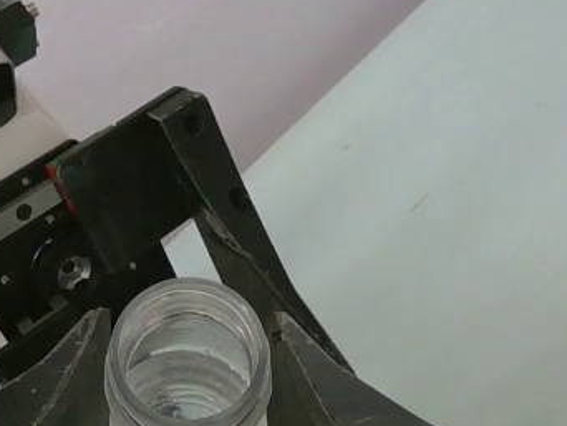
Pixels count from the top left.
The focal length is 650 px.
Okay, pixel <262, 14> versus pixel <360, 194>: which one's closer to the camera? Reply in plain English.
Answer: The closer one is pixel <360, 194>.
Okay, pixel <73, 128> versus pixel <330, 420>: which one's closer to the camera? Reply in plain English.
Answer: The closer one is pixel <330, 420>.
Okay, pixel <232, 40> versus pixel <534, 222>: which one's closer to the camera? Reply in plain English.
Answer: The closer one is pixel <534, 222>.
Tell me if pixel <179, 50> is beyond 1000 mm from the camera. Reply YES or NO.
Answer: NO
